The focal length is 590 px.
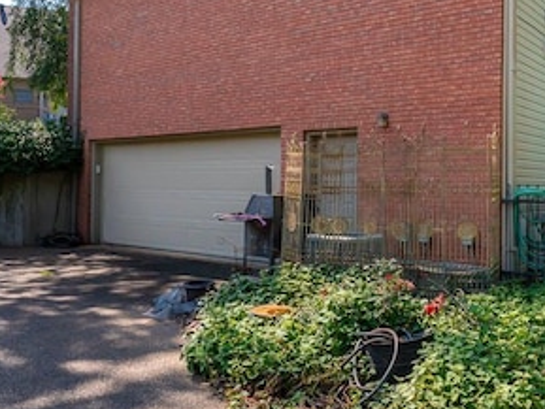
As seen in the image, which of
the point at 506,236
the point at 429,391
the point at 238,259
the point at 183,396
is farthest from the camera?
the point at 238,259

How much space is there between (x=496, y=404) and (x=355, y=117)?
5.25 meters

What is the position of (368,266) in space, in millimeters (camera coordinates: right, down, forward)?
(1044, 658, 6216)

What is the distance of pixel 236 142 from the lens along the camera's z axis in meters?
9.92

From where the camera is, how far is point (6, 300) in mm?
7613

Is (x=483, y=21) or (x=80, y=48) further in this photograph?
(x=80, y=48)

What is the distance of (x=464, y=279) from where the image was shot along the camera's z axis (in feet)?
21.0

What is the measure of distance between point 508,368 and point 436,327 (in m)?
0.90

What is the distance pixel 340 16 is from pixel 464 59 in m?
2.11

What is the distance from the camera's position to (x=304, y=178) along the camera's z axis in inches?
320

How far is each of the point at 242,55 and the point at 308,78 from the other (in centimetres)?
154

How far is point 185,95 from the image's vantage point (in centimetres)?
1054

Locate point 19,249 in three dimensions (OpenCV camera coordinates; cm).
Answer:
(-476, 84, 1245)

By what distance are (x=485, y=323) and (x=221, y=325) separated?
207cm

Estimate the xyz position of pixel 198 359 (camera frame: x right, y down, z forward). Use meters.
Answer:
(-0.51, 1.14, 4.58)

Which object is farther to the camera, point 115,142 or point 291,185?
point 115,142

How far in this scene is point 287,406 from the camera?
150 inches

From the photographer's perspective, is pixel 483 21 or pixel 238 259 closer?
pixel 483 21

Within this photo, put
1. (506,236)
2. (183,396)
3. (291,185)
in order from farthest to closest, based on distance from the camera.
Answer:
(291,185) → (506,236) → (183,396)

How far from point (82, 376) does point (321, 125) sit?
4672 millimetres

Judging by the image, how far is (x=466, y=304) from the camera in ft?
16.0

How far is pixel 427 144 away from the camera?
6973mm

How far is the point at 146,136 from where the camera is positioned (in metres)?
11.5
